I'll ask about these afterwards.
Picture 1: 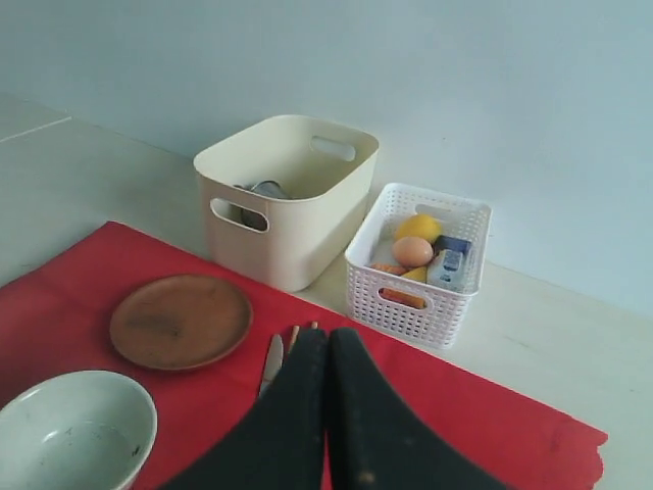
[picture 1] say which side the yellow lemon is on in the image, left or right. right
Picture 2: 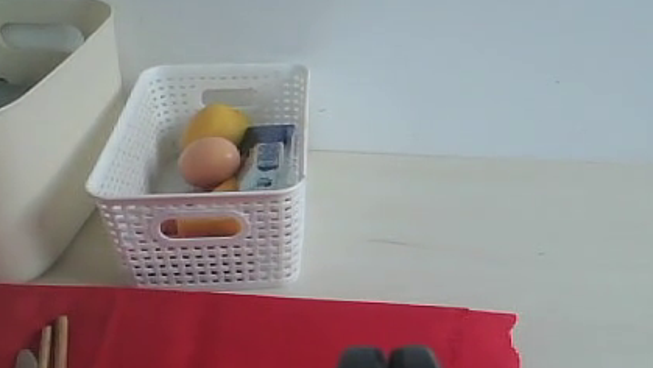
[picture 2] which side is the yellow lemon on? left
